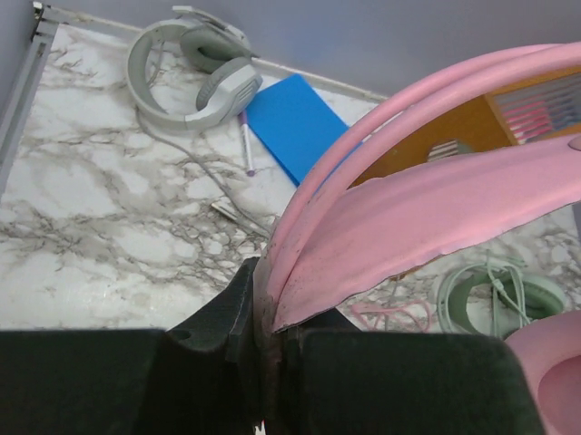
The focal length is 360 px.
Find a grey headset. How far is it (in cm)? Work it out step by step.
Pixel: (214, 47)
Edge pixels: (133, 97), (246, 41)
Apparent size = √((246 − 133)² + (97 − 41)²) = 126 px
True size ≈ 20.0 cm
Depth = focal length × true size ÷ apparent size = 360 × 20.0 ÷ 126 = 57.1 cm
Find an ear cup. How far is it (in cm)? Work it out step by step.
Pixel: (237, 63)
Edge pixels: (196, 101), (242, 57)
Apparent size = √((242 − 196)² + (101 − 57)²) = 64 px
True size ≈ 9.8 cm
Depth = focal length × true size ÷ apparent size = 360 × 9.8 ÷ 64 = 55.1 cm
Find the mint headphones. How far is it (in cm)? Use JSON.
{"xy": [531, 294], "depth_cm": 60.9}
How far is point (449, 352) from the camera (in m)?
0.03
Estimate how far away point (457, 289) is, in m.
0.65
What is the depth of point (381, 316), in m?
0.60
